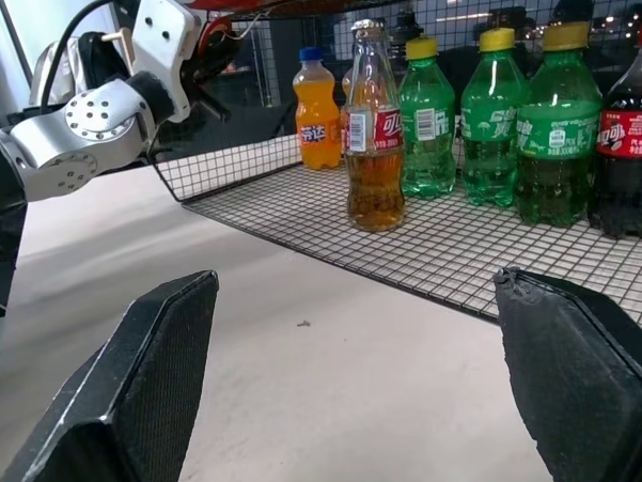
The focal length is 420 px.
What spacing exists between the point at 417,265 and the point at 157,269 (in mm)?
217

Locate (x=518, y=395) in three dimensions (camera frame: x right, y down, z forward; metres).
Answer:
(0.042, 0.033, 0.089)

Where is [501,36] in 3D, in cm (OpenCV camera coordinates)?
(15.2, -17.2, 35.6)

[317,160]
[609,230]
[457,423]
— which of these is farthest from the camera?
[317,160]

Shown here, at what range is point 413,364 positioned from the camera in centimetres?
22.6

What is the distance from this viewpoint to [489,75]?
366 mm

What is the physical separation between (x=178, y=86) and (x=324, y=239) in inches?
7.22

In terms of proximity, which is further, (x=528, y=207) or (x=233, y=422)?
(x=528, y=207)

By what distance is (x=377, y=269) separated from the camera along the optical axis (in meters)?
0.318

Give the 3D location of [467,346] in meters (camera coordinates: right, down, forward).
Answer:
(0.081, 0.059, 0.234)

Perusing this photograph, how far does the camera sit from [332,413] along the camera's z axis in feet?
0.664

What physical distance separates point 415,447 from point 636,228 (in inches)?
9.98

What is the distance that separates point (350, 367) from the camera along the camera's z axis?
0.752 ft

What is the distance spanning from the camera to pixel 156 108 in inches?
14.07

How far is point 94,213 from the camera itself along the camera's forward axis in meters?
0.522

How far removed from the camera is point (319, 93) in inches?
21.78

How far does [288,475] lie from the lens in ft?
0.574

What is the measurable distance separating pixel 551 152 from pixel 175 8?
1.018ft

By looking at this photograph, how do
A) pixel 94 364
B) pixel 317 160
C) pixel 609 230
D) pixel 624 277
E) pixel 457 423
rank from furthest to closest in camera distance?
pixel 317 160, pixel 609 230, pixel 624 277, pixel 457 423, pixel 94 364

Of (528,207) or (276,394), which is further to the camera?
(528,207)

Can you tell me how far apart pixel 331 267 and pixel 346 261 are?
0.045 feet

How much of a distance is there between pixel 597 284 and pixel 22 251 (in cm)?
52.1
